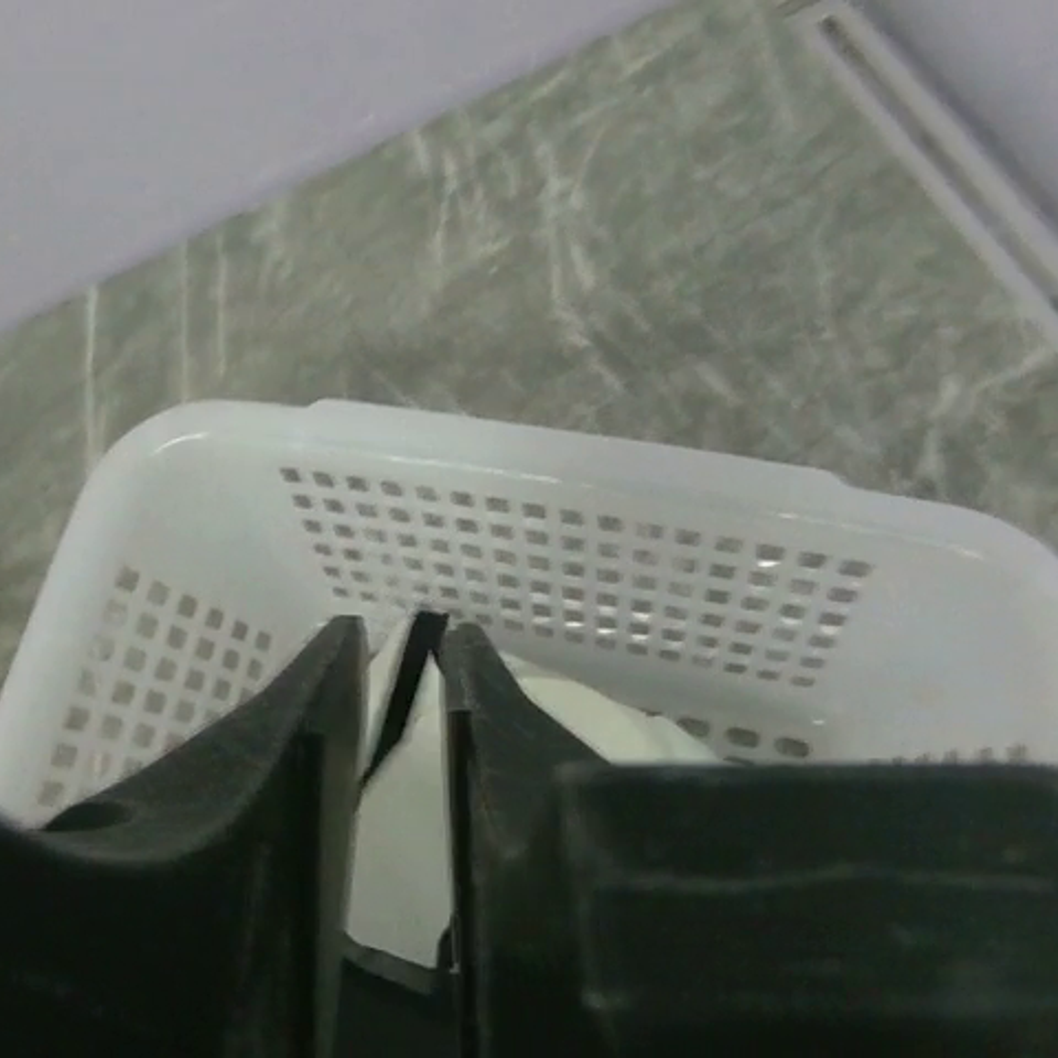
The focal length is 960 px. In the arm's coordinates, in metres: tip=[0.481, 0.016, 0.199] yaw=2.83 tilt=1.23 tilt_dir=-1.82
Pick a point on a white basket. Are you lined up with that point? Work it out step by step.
White basket: pixel (840, 622)
Spot straight below the gripper: (537, 773)
Gap right in the image ≈ 0.092 m
Gap up in the image ≈ 0.033 m
Image right, in the arm's axes = (cos(yaw), sin(yaw)) = (cos(2.83), sin(2.83)) = (-0.952, 0.307)
Image up, in the arm's axes = (-sin(yaw), cos(yaw)) = (-0.307, -0.952)
Move = gap right × image right + gap up × image up = 0.092 × (-0.952, 0.307) + 0.033 × (-0.307, -0.952) = (-0.098, -0.003) m
Target = tip + move = (0.481, 0.016) + (-0.098, -0.003) = (0.383, 0.013) m
Length of the move = √((-0.098)² + (-0.003)²) = 0.098 m
Lined up (within 0.02 m)? 0.098 ≥ 0.02, so no
